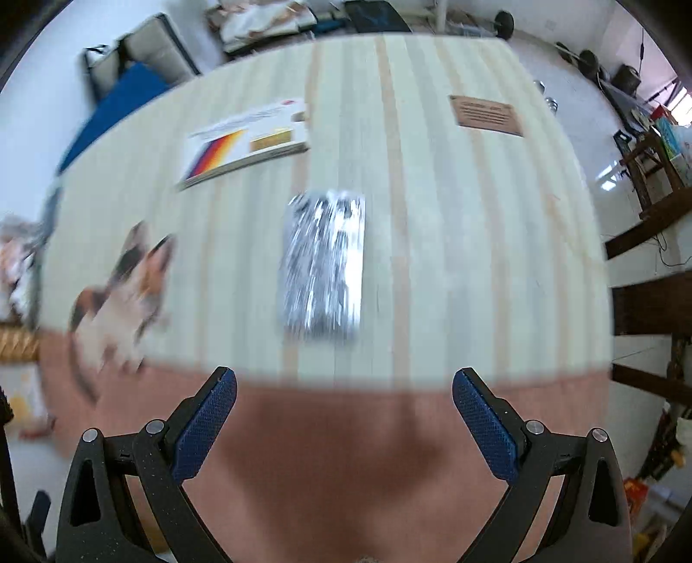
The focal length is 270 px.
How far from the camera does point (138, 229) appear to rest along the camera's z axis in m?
0.258

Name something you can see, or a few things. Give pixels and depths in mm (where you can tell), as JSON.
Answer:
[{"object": "blue mat", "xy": [117, 106]}, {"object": "small brown card", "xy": [487, 114], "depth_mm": 208}, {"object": "silver foil wrapper", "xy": [323, 264], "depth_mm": 213}]

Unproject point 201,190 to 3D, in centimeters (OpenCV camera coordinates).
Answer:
(-15.0, -11.0, 24.4)

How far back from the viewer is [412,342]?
19.6 cm

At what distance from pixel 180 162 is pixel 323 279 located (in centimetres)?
24.1

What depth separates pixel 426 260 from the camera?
202 mm

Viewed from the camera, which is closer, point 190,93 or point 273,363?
point 273,363

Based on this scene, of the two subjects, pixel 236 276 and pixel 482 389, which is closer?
pixel 482 389

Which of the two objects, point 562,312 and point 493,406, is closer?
point 493,406

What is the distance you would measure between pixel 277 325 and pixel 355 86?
0.263 m

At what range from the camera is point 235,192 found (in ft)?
0.773

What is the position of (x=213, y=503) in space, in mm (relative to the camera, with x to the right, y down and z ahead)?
(-141, 230, 202)

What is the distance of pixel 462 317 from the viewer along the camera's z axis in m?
0.193

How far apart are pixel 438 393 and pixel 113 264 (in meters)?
0.402

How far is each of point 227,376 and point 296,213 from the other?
0.159m

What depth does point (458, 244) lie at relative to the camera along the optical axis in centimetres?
19.9

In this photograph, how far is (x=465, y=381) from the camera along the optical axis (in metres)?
0.098

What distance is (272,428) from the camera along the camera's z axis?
0.204 meters
